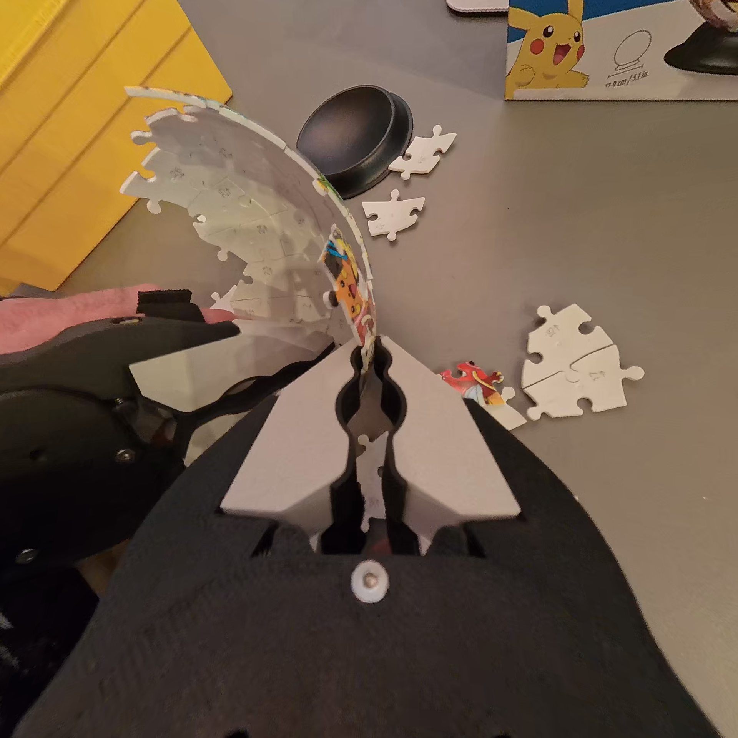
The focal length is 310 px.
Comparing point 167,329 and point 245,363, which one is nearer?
point 167,329

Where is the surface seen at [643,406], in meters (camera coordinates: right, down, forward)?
(0.110, 0.015, 0.125)

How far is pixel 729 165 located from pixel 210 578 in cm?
23.6

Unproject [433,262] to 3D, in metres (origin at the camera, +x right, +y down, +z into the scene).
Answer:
(0.036, -0.060, 0.174)

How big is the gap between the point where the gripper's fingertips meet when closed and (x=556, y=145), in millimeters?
145

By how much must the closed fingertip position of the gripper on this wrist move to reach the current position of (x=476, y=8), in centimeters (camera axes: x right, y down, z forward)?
(7.0, -22.3, 5.2)

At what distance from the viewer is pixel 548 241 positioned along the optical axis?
15.5cm

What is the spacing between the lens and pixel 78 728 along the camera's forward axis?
3.6 cm

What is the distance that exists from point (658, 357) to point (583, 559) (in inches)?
4.47

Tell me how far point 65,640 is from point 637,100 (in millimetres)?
373

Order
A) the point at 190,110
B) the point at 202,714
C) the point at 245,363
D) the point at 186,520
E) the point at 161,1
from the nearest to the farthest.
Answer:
1. the point at 202,714
2. the point at 186,520
3. the point at 190,110
4. the point at 245,363
5. the point at 161,1

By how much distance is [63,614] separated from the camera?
144 millimetres

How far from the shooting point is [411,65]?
0.715 feet

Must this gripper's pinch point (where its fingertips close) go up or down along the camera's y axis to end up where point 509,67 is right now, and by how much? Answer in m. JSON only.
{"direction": "up", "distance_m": 0.147}

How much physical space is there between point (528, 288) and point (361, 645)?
0.156 meters

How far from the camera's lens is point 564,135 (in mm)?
165

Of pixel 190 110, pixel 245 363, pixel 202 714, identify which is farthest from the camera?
pixel 245 363

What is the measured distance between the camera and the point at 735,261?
0.126 meters

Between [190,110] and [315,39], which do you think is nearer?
[190,110]

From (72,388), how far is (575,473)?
0.187 m

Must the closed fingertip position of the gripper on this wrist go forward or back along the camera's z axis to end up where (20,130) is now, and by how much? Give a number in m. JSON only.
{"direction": "forward", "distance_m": 0.071}

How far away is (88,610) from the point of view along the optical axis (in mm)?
153

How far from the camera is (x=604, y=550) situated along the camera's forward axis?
58mm

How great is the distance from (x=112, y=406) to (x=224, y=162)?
98 millimetres

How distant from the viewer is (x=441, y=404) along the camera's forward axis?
0.093 metres

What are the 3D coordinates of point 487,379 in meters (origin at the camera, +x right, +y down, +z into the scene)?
(0.055, 0.005, 0.145)
